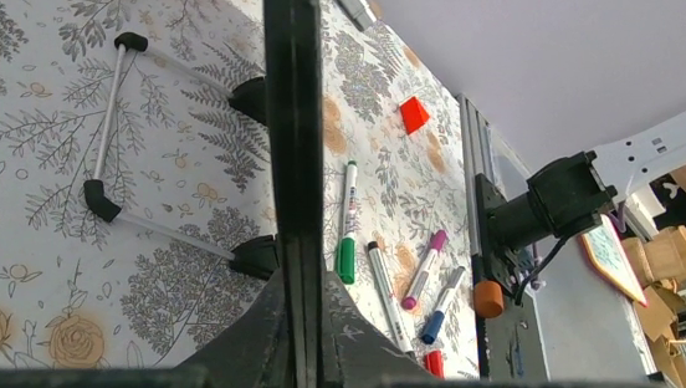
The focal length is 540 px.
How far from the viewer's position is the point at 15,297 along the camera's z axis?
23.6cm

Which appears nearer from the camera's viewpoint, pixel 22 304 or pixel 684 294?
pixel 22 304

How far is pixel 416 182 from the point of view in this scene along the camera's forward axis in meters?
0.626

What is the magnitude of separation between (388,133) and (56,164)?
0.411 metres

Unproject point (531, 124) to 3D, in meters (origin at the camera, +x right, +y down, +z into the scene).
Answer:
(0.334, -0.122, 0.977)

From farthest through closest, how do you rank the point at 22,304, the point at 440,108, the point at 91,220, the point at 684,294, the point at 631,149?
the point at 684,294 → the point at 440,108 → the point at 631,149 → the point at 91,220 → the point at 22,304

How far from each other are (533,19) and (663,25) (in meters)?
0.191

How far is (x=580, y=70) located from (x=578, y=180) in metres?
0.348

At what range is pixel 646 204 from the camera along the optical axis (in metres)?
1.555

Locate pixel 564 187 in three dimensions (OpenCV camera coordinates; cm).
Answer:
(25.8, -0.7, 63.9)

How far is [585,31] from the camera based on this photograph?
2.823ft

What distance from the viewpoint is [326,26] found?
0.658 meters

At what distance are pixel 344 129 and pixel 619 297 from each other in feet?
2.546

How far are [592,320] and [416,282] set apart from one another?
0.501 meters

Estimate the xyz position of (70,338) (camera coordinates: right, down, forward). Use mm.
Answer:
(-130, 69, 245)

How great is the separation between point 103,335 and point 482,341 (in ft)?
1.334

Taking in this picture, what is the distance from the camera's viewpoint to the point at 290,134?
6.5 centimetres

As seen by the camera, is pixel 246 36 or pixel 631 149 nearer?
pixel 246 36

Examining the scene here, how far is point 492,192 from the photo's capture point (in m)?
0.776

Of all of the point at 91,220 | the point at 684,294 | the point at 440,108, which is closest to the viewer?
the point at 91,220

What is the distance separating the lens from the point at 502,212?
2.284 ft

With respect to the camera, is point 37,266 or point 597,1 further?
point 597,1

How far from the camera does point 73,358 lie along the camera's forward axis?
242mm
